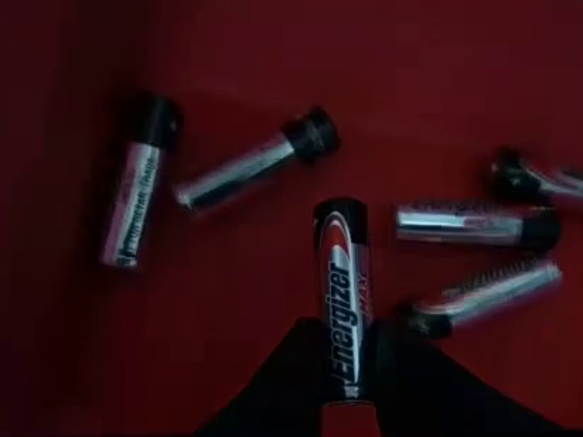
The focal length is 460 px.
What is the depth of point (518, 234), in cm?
13.5
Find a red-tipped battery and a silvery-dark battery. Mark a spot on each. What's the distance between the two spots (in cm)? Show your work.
Red-tipped battery: at (529, 181), depth ≈ 13.5 cm
Silvery-dark battery: at (156, 112), depth ≈ 12.7 cm
Offset in the image plane ≈ 10.9 cm
Depth offset = 13.5 − 12.7 = 0.8 cm
Straight-line distance = √(offset in the image plane² + depth offset²) = √(10.9² + 0.8²) = 10.9 cm
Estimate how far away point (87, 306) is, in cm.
12.6
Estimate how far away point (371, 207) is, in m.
0.14
